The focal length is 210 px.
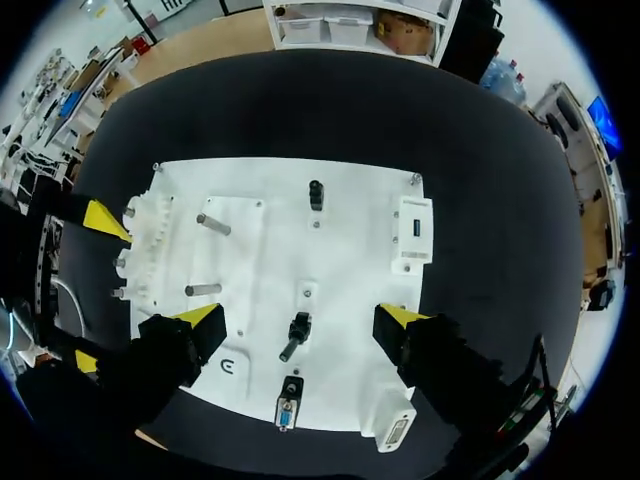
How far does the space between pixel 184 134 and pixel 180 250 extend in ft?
0.49

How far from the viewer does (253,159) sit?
0.611ft

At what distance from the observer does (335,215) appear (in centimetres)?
16.7

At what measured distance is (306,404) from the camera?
0.453 feet

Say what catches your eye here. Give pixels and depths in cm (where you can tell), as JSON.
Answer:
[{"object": "short black plug", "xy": [296, 333]}, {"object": "blue-faced connector", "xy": [287, 410], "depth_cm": 10.3}]

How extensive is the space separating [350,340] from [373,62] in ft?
1.07

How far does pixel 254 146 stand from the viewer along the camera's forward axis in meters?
0.19

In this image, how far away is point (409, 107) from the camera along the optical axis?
187mm

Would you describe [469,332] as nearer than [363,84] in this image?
Yes

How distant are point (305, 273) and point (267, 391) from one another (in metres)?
0.11

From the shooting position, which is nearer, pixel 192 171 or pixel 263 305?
pixel 263 305

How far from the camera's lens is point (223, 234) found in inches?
6.72

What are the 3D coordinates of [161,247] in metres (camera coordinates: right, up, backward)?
(-0.149, -0.013, -0.176)

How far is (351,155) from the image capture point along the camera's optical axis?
0.596 feet

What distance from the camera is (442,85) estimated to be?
19.1 centimetres

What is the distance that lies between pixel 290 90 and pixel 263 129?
0.07 m

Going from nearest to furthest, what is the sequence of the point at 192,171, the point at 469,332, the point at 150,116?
the point at 469,332 < the point at 192,171 < the point at 150,116

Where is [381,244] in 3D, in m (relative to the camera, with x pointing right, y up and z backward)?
(0.056, -0.008, -0.158)
